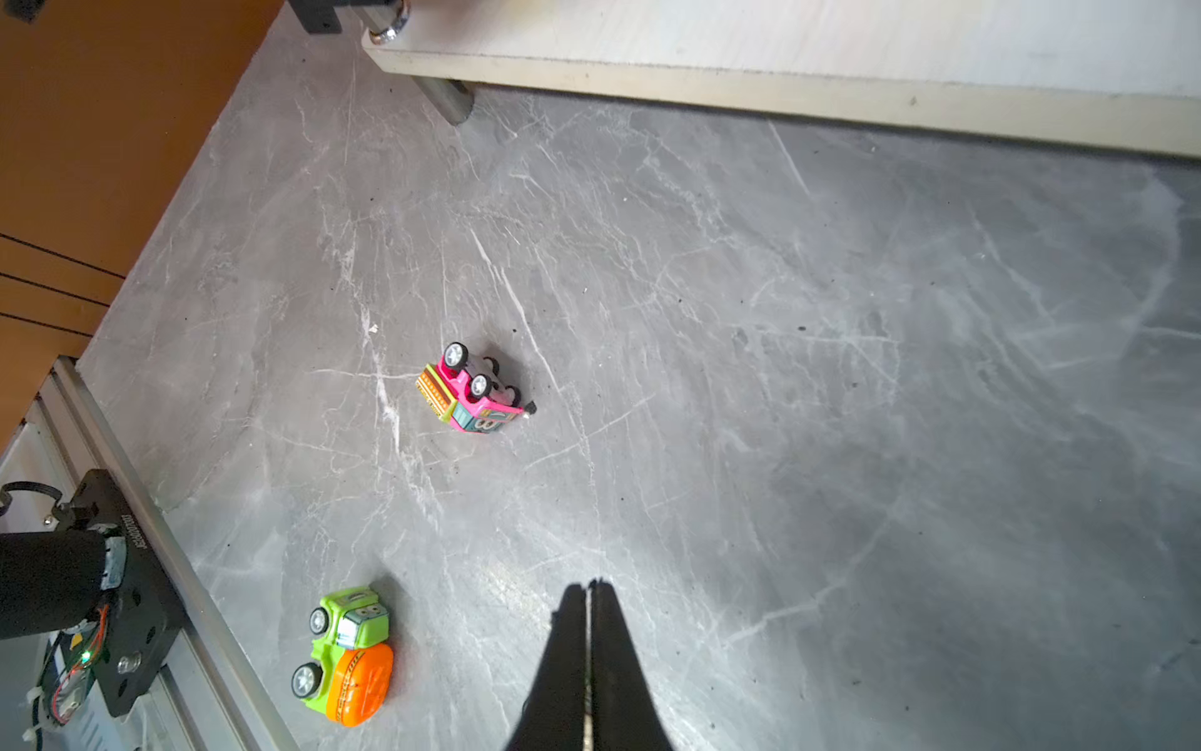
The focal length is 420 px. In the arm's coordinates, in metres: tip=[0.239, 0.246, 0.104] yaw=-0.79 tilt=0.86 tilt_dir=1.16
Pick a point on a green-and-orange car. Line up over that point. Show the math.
Green-and-orange car: at (348, 657)
Spot straight below the gripper: (670, 560)
Gap right in the image ≈ -0.150 m
Gap up in the image ≈ -0.042 m
Image right, in the arm's axes = (cos(yaw), sin(yaw)) = (cos(-0.79), sin(-0.79)) = (0.704, -0.710)
Image up, in the arm's axes = (-sin(yaw), cos(yaw)) = (0.710, 0.704)
Move = gap right * image right + gap up * image up = -0.150 * (0.704, -0.710) + (-0.042) * (0.710, 0.704) = (-0.135, 0.077) m
Target = tip + move = (0.239, 0.246) + (-0.135, 0.077) = (0.104, 0.323) m
Length of the move = sqrt((-0.135)^2 + 0.077^2) = 0.155 m
Already lined up (within 0.02 m)? 0.155 >= 0.02, so no
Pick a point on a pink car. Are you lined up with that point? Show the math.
Pink car: at (474, 393)
Spot straight below the gripper: (670, 560)
Gap right in the image ≈ -0.084 m
Gap up in the image ≈ 0.070 m
Image right, in the arm's axes = (cos(yaw), sin(yaw)) = (cos(-0.79), sin(-0.79)) = (0.704, -0.710)
Image up, in the arm's axes = (-sin(yaw), cos(yaw)) = (0.710, 0.704)
Move = gap right * image right + gap up * image up = -0.084 * (0.704, -0.710) + 0.070 * (0.710, 0.704) = (-0.009, 0.109) m
Target = tip + move = (0.239, 0.246) + (-0.009, 0.109) = (0.230, 0.355) m
Length of the move = sqrt((-0.009)^2 + 0.109^2) = 0.109 m
Lined up (within 0.02 m)? 0.109 >= 0.02, so no
